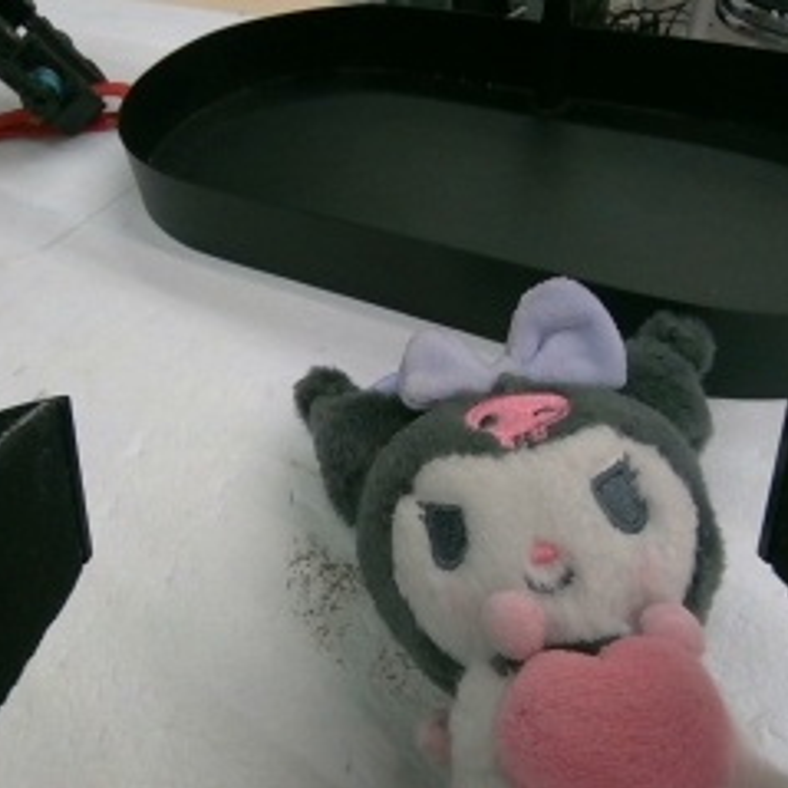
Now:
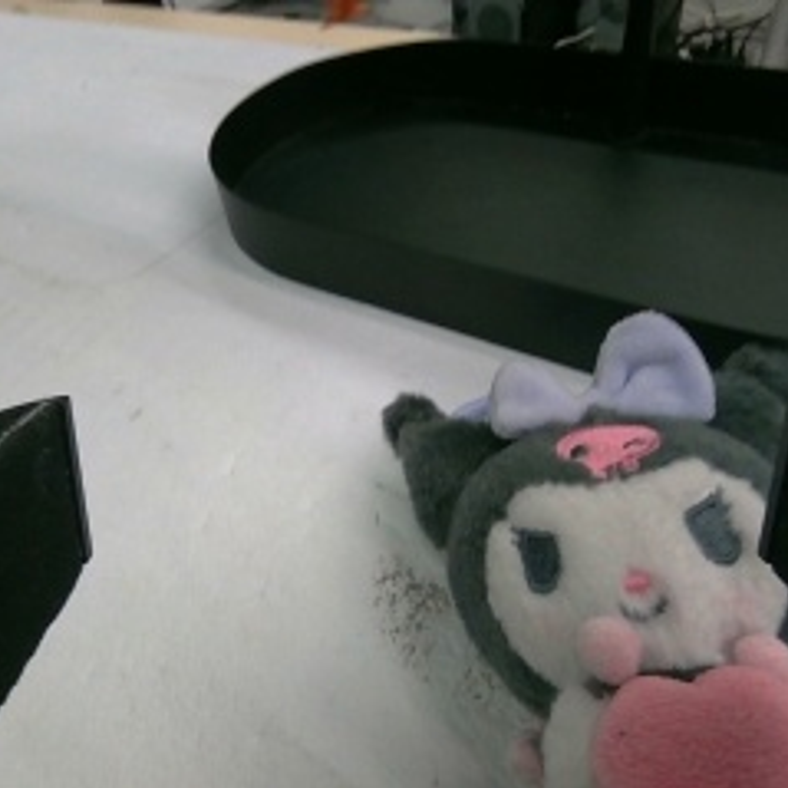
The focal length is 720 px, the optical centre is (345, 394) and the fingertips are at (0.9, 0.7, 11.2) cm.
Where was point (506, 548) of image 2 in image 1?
[412, 523]
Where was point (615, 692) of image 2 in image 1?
[519, 668]
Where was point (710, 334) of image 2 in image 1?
[627, 302]
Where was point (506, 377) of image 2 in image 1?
[417, 347]
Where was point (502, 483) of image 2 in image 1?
[410, 455]
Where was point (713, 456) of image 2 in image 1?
[621, 423]
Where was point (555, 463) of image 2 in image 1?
[463, 433]
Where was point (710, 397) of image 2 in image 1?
[622, 364]
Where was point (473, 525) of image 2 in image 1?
[380, 501]
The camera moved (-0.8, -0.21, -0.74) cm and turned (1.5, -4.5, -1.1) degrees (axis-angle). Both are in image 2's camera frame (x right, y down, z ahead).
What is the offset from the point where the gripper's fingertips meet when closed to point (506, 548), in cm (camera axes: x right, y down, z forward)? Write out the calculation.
Same point in image 1: (412, 523)
Lens distortion: small
Without the rotation = (412, 523) rotated by (-1.5, 4.5, 1.1) degrees = (467, 546)
Shift in x = 467 − 506 = -39 px
Pixels from centre = 467 − 345 = 122 px
Depth = (focal length × move right − pixels from centre × move ahead) ÷ shift = (720 × (-0.8) − 122 × (-0.74)) ÷ (-39) = (-576 − (-90.28)) ÷ (-39) = -485.72 ÷ (-39) = 12.5 cm
Right of the camera = (x − centre x) × depth ÷ focal length = (506 − 345) × 12.5 ÷ 720 = 2.8 cm
Down from the camera = (y − centre y) × depth ÷ focal length = (548 − 394) × 12.5 ÷ 720 = 2.7 cm
From the fingertips = (right, down, depth) − fingertips = (2.8, 2.7, 12.5) − (0.9, 0.7, 11.2) = (1.9, 2.0, 1.3) cm
If I closed now, would that point be between the fingertips? no
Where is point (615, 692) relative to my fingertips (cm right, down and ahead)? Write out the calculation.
Same point in image 1: (519, 668)
Lens distortion: small
Without the rotation = (519, 668) rotated by (-1.5, 4.5, 1.1) degrees = (577, 700)
Shift in x = 577 − 615 = -38 px
Pixels from centre = 577 − 345 = 232 px
Depth = (focal length × move right − pixels from centre × move ahead) ÷ shift = (720 × (-0.8) − 232 × (-0.74)) ÷ (-38) = (-576 − (-171.68)) ÷ (-38) = -404.32 ÷ (-38) = 10.6 cm
Right of the camera = (x − centre x) × depth ÷ focal length = (615 − 345) × 10.6 ÷ 720 = 4.0 cm
Down from the camera = (y − centre y) × depth ÷ focal length = (692 − 394) × 10.6 ÷ 720 = 4.4 cm
From the fingertips = (right, down, depth) − fingertips = (4.0, 4.4, 10.6) − (0.9, 0.7, 11.2) = (3.1, 3.7, -0.6) cm
If I closed now, would that point be between the fingertips? no
